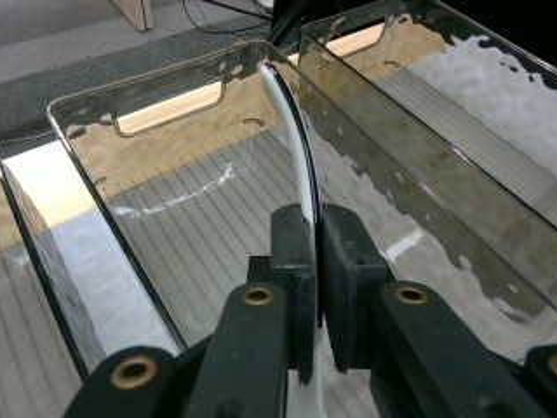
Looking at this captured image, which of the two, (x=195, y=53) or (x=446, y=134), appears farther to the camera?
(x=195, y=53)

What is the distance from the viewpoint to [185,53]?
144.7cm

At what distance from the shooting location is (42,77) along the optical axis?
1279mm

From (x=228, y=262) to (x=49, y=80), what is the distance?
1.348m

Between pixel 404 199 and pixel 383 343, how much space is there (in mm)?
169

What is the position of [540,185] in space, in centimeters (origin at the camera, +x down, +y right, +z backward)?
(-2.1, 23.0, -32.8)

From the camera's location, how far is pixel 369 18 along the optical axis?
1.108 feet

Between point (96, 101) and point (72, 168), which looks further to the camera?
point (72, 168)

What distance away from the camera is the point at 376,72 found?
395 mm

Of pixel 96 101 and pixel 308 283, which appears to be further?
pixel 96 101

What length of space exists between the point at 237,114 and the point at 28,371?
22.3 centimetres

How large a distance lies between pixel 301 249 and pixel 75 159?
0.157 m

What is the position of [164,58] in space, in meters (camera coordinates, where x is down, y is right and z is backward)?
(-0.568, -0.430, -1.414)

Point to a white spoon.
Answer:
(289, 131)

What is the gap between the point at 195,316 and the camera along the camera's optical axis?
229 millimetres

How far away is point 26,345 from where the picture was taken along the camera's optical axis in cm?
20.9

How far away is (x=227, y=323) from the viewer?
6.5 cm

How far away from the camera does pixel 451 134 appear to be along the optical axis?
0.356 meters
